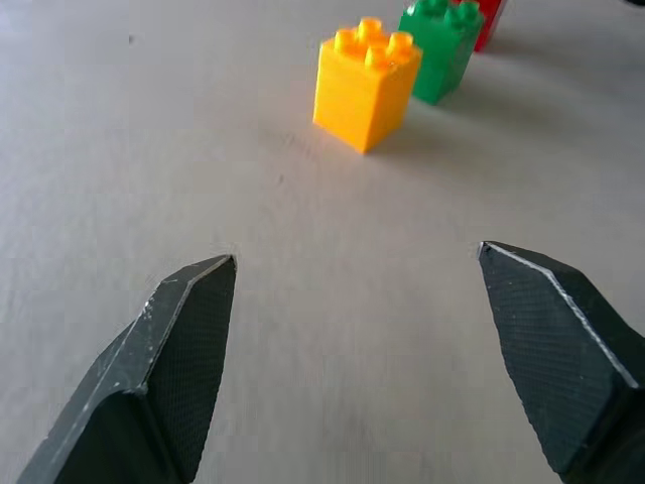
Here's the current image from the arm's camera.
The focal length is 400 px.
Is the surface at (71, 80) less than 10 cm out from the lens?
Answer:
no
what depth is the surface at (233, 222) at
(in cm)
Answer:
about 15.9 cm
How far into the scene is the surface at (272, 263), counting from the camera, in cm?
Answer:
about 14.8 cm
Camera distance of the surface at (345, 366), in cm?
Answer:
about 12.6 cm
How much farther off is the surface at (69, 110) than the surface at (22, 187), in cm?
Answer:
about 3.0 cm
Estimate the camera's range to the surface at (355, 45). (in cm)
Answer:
about 17.5 cm
